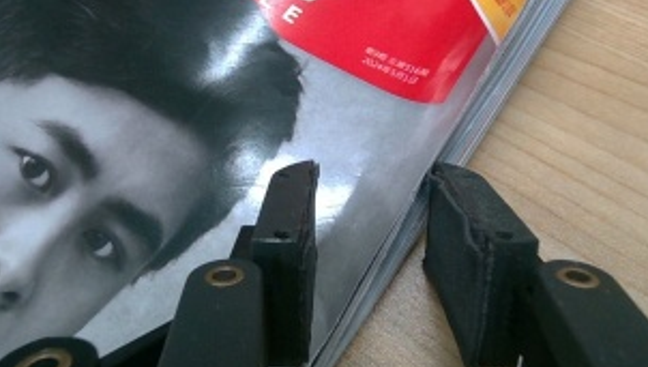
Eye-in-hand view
the spot at pixel (144, 207) to the cover at (144, 76) dist (centimetres) ... 4.5
the spot at pixel (636, 183) depth value (centimetres) ... 11.2
the spot at pixel (144, 207) observed depth (centimetres) ... 10.7
sensor-to-cover at (144, 76) distance (centimetres) ... 13.2
the spot at pixel (616, 104) camera distance (centimetres) ... 12.2
